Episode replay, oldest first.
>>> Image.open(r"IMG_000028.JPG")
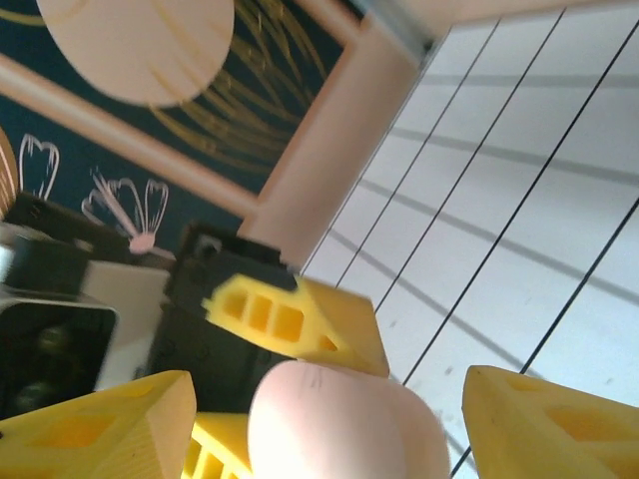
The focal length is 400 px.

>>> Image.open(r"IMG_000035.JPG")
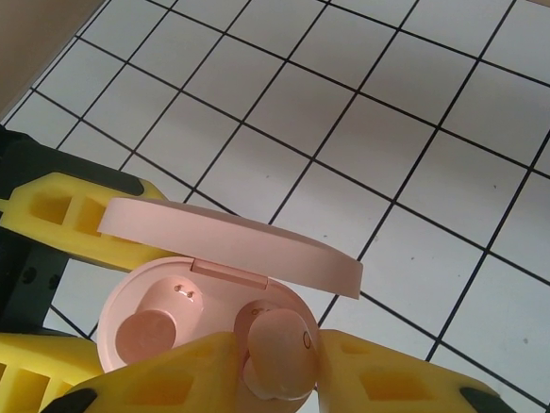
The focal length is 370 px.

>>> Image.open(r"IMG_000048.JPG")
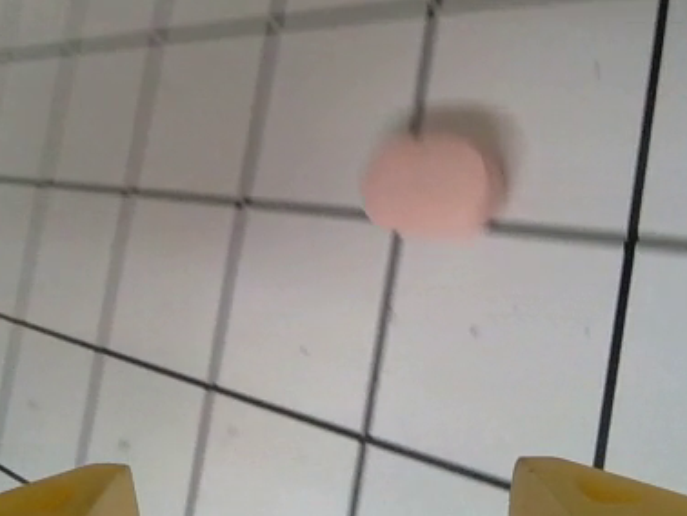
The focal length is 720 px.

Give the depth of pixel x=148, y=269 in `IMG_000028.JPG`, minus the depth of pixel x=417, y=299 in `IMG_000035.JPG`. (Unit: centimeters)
-19.8 cm
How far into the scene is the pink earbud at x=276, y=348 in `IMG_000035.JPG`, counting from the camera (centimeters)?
roughly 8.9 cm
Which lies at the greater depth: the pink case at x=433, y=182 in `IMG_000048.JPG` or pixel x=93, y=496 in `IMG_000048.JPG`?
the pink case at x=433, y=182 in `IMG_000048.JPG`
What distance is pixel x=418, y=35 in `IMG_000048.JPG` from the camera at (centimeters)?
roughly 33.2 cm
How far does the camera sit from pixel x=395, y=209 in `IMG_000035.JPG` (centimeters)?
roughly 39.2 cm
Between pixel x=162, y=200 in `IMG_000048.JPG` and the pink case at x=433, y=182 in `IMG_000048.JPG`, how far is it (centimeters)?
roughly 19.4 cm
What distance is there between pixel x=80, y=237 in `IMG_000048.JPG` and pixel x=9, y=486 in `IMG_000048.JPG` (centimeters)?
roughly 17.8 cm
